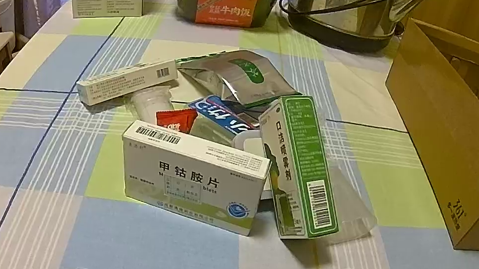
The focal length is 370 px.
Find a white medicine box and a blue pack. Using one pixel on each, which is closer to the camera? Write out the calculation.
White medicine box: pixel (195, 176), depth ≈ 29.8 cm
Blue pack: pixel (225, 114), depth ≈ 39.7 cm
Comparison: 29.8 < 39.7
Closer to the camera: white medicine box
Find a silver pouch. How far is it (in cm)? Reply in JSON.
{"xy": [237, 73], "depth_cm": 40.4}
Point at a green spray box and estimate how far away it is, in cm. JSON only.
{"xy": [299, 167], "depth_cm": 28.3}
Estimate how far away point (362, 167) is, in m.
0.413
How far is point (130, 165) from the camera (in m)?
0.313
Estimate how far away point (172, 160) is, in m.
0.294
